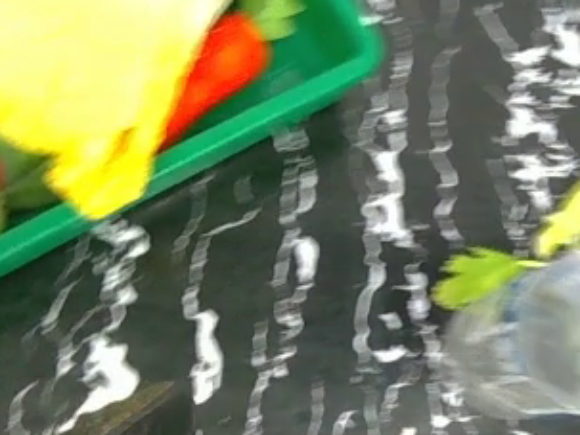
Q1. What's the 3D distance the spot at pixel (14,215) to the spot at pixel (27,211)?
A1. Approximately 7 millimetres.

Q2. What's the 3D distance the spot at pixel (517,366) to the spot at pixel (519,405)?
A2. Approximately 54 millimetres.

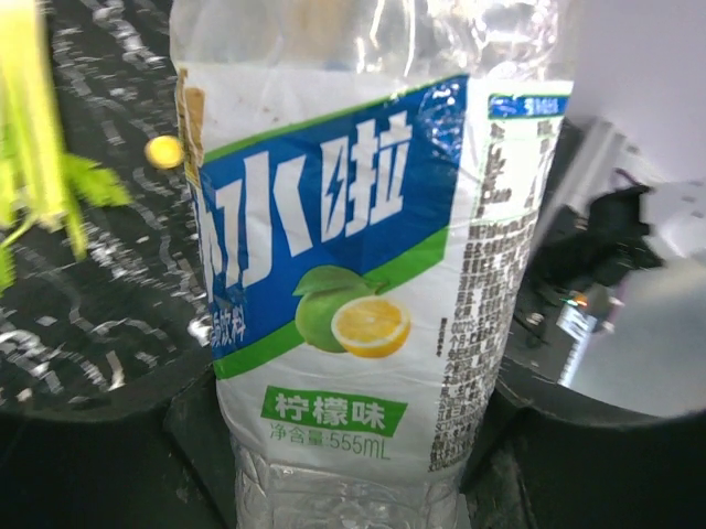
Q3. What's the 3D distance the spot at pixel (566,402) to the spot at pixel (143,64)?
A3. Approximately 520 millimetres.

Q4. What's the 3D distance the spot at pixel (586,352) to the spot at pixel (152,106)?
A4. Approximately 582 millimetres.

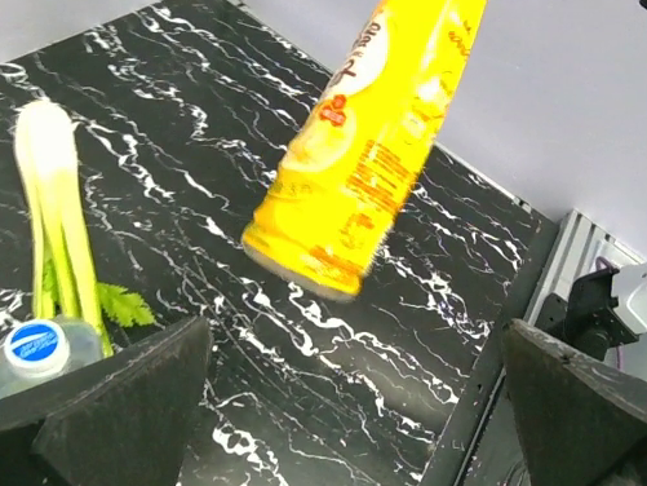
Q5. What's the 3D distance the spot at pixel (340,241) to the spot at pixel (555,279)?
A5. Approximately 623 millimetres.

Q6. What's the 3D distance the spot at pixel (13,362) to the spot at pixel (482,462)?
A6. Approximately 470 millimetres.

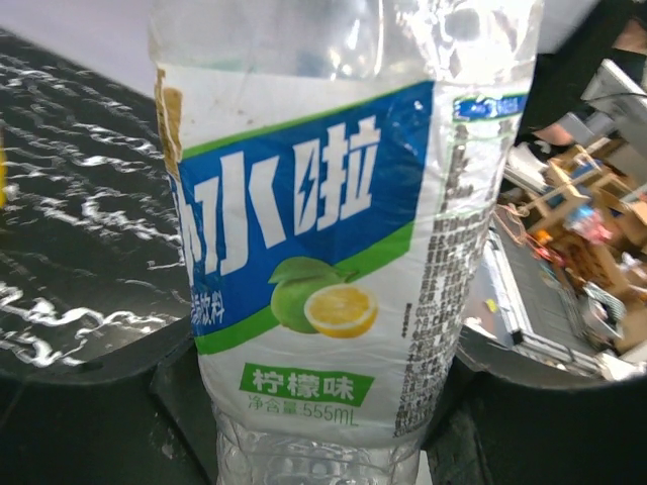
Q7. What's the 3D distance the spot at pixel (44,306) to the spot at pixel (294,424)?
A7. Approximately 410 millimetres.

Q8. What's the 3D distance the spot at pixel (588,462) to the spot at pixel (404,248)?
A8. Approximately 37 millimetres.

